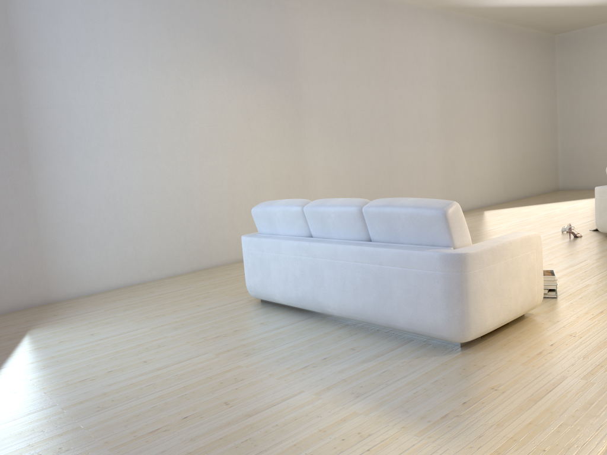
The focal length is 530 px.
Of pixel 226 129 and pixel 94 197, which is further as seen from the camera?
pixel 226 129

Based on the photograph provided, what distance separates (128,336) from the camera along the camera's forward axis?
3.77 meters

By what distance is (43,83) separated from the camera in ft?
16.2

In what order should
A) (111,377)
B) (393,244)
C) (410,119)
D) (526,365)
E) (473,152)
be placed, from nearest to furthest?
1. (526,365)
2. (111,377)
3. (393,244)
4. (410,119)
5. (473,152)

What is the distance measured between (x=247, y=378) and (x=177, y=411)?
17.4 inches

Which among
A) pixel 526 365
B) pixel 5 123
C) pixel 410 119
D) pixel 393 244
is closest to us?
pixel 526 365

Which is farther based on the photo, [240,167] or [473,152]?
[473,152]

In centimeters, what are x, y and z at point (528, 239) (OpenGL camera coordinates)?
(140, -8, -326)

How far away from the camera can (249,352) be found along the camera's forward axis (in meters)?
3.23

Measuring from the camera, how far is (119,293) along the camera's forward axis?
17.1 feet

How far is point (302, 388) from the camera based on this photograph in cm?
264

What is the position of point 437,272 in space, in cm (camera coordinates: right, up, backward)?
(75, -25, -294)

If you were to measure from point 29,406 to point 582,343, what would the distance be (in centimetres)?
297

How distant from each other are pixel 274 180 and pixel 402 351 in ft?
13.4

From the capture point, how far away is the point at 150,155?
223 inches

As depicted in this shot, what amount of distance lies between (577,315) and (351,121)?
4929 millimetres

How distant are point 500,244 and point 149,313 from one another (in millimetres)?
2825

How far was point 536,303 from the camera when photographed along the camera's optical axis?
3.39m

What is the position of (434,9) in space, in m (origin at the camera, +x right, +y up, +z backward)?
(2.23, 3.73, -8.97)

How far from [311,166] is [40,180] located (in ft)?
11.4

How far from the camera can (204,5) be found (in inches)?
238

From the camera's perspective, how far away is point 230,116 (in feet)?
20.7

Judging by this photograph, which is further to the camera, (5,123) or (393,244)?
(5,123)
